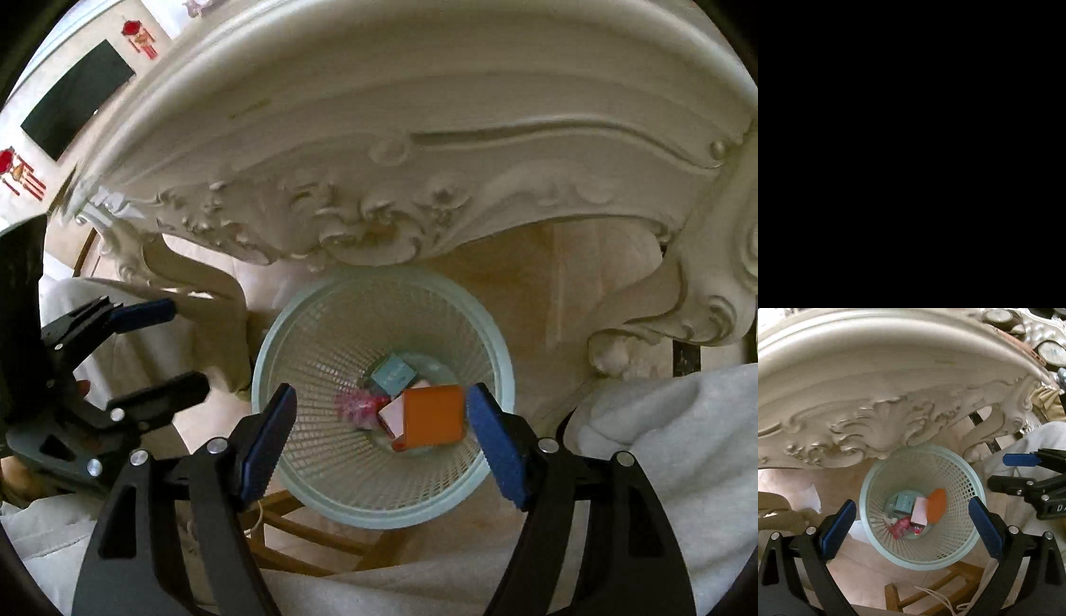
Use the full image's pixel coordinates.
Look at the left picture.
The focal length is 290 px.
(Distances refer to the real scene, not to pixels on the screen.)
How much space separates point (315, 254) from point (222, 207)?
8.1 cm

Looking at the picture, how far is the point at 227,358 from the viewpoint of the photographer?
1.494 ft

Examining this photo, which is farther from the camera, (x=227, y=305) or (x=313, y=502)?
(x=227, y=305)

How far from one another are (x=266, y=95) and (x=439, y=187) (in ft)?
0.32

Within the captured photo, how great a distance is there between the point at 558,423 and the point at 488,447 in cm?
38.3

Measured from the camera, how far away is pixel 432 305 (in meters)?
0.29

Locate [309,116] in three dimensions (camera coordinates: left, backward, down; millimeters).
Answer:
(29, -93, -77)

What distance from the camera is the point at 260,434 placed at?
0.258 feet

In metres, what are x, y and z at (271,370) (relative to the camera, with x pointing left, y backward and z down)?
(0.119, -0.290, 0.062)

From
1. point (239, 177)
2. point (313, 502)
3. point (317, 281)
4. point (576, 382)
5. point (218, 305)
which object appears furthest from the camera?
point (218, 305)

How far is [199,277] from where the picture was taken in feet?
1.44

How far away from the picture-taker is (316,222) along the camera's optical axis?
182 millimetres

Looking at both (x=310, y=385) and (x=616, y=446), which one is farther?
(x=310, y=385)

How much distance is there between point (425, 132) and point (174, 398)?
0.16 metres

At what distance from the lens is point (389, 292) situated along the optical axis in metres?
0.30

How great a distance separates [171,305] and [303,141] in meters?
0.15

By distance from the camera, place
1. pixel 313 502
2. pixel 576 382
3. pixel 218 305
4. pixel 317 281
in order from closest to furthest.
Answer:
pixel 313 502 → pixel 317 281 → pixel 576 382 → pixel 218 305

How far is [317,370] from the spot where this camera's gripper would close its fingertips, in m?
0.23

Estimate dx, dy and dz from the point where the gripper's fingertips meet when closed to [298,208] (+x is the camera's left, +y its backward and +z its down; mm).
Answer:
(54, -40, -102)

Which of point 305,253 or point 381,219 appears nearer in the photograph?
point 381,219

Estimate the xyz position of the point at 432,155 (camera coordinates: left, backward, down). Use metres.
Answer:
(-0.023, -0.120, -0.073)

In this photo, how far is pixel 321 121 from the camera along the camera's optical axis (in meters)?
0.10

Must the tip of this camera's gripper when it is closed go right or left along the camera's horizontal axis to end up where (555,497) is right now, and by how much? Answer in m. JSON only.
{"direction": "right", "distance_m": 0.039}

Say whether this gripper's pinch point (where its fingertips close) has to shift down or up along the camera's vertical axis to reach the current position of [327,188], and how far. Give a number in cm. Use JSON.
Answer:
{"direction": "up", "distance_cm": 10.6}

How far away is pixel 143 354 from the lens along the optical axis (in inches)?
11.11

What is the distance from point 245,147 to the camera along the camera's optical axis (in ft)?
0.36

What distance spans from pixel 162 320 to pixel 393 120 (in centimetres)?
19.7
